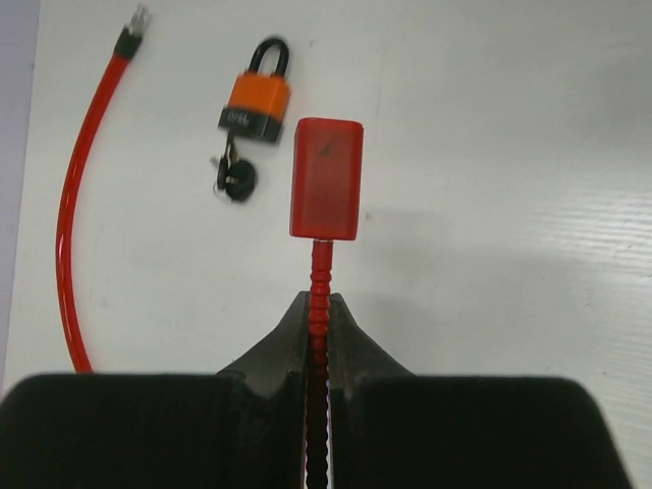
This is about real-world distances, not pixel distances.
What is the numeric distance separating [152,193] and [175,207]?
0.115 feet

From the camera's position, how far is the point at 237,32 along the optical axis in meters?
0.305

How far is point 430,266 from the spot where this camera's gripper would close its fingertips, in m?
0.097

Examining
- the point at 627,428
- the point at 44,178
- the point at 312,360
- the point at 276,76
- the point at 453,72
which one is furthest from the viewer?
the point at 44,178

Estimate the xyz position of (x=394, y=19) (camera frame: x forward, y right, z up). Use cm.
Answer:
(23.9, 4.1, 14.0)

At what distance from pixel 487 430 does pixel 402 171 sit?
213 mm

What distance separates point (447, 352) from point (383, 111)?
146mm

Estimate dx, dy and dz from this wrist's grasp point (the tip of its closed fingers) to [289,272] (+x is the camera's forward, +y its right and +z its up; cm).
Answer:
(12.2, -2.2, 0.3)

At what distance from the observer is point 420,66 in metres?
0.231

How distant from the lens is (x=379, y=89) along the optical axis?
0.796ft

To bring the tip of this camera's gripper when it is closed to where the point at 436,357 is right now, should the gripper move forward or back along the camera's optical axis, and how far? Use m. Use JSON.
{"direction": "forward", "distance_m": 0.070}

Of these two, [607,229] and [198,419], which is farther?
[607,229]

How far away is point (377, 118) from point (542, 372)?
167mm

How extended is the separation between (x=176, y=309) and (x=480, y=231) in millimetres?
244

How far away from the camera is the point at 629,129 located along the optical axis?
18.0 cm

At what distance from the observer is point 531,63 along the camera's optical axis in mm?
201

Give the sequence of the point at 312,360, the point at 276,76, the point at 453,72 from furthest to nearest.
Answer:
the point at 276,76 > the point at 453,72 > the point at 312,360

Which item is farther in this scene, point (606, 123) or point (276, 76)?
point (276, 76)

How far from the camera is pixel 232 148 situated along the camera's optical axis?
295 millimetres

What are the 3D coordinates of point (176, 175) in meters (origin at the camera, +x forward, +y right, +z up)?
(0.333, -0.128, 0.062)

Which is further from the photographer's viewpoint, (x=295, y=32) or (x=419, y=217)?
(x=295, y=32)

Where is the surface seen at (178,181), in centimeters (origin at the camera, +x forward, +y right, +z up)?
(33.1, -12.5, 5.7)

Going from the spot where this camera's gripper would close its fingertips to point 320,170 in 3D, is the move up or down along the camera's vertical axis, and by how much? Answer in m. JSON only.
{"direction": "up", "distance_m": 0.039}

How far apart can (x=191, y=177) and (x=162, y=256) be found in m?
0.072

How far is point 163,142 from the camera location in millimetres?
343

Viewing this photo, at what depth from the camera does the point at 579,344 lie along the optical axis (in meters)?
0.187

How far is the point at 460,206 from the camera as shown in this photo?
216mm
